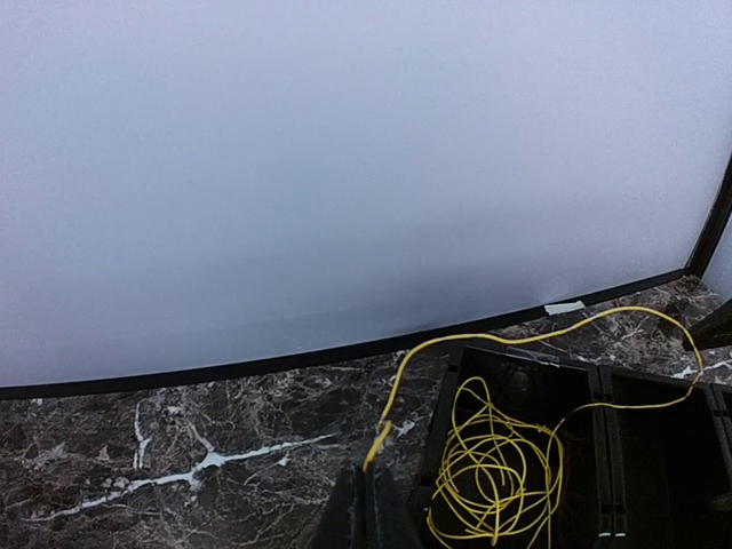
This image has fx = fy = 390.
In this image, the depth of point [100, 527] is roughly 21.4 cm.
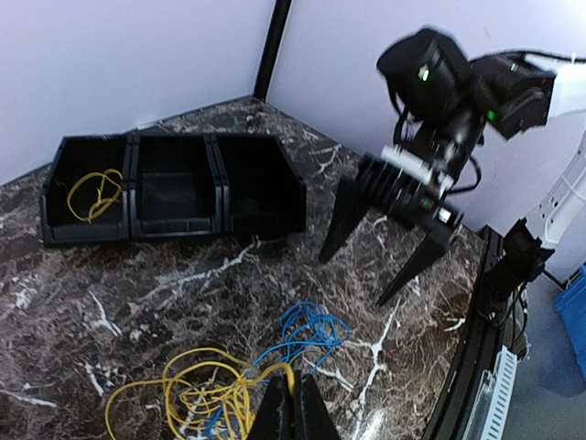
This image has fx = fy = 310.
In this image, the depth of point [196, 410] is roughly 26.7 cm.
